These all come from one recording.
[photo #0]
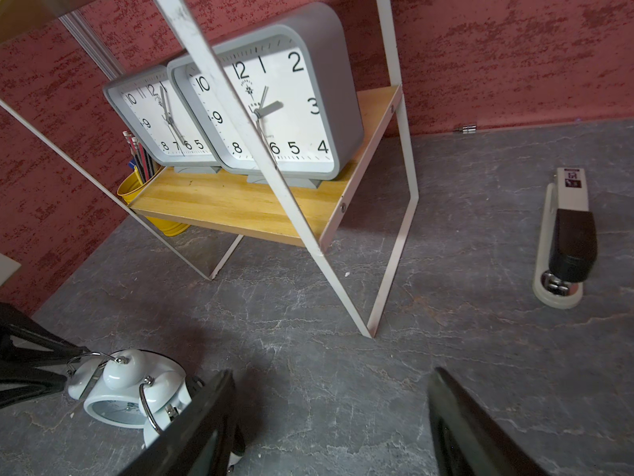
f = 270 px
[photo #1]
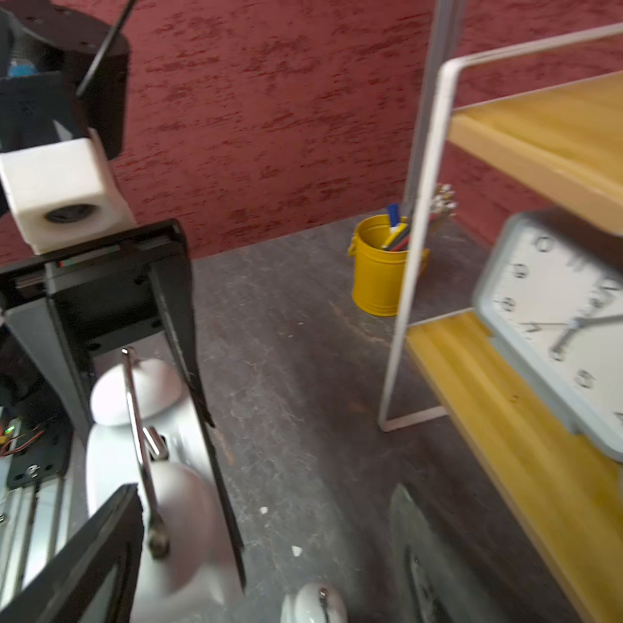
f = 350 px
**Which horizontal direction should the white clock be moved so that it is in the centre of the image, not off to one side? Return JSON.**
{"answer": "left"}

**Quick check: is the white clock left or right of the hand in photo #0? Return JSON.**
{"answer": "left"}

